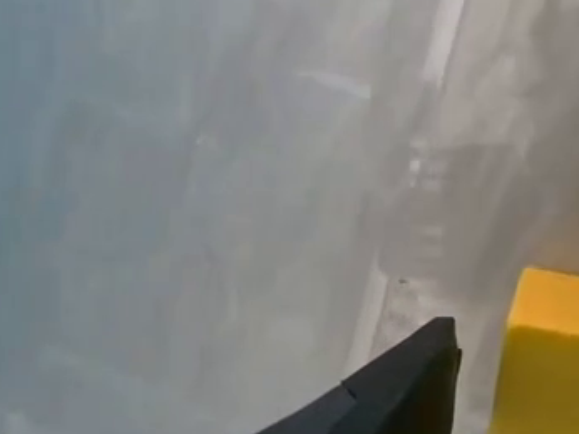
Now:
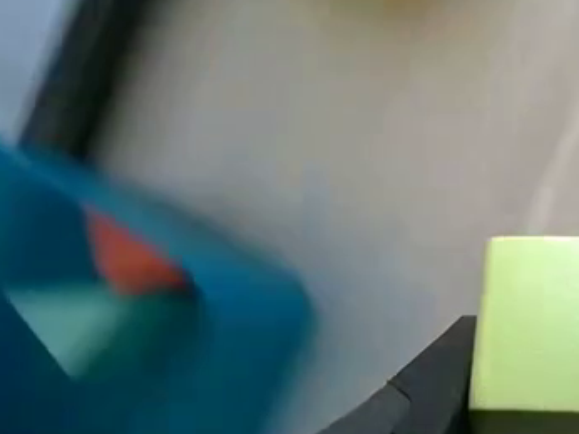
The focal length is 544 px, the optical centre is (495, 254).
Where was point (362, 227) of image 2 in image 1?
out of view
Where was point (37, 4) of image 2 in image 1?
out of view
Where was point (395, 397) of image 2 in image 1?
on the gripper
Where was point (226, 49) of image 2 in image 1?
out of view
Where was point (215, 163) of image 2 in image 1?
out of view
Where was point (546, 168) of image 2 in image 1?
out of view
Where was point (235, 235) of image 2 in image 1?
out of view
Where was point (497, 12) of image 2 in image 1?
out of view
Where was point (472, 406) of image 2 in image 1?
on the gripper
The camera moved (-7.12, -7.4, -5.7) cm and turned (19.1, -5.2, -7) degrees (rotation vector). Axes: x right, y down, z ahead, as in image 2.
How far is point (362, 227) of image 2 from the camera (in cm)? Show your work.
In image 1: out of view, so can't triangulate
Depth by eye ≈ 21.2 cm
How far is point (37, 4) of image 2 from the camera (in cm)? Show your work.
In image 1: out of view, so can't triangulate
Depth by eye ≈ 25.8 cm
